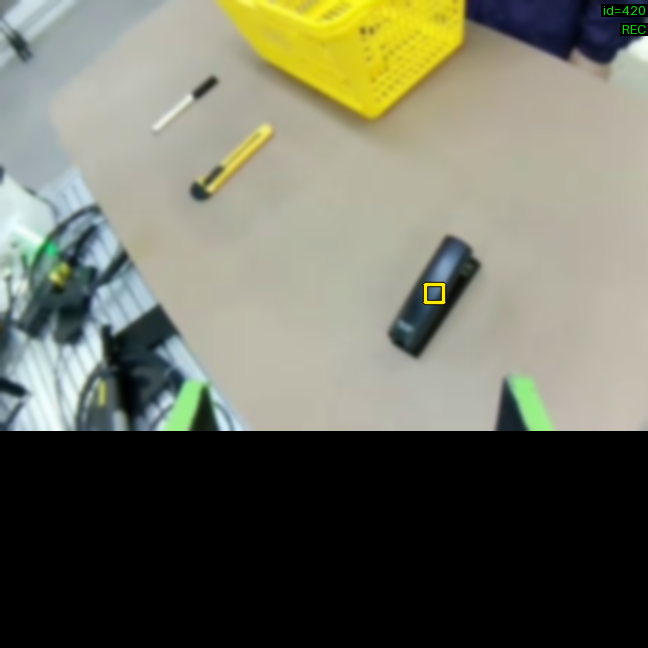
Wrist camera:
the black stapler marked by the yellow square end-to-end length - 11.7 cm.
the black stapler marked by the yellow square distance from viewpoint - 48.1 cm.
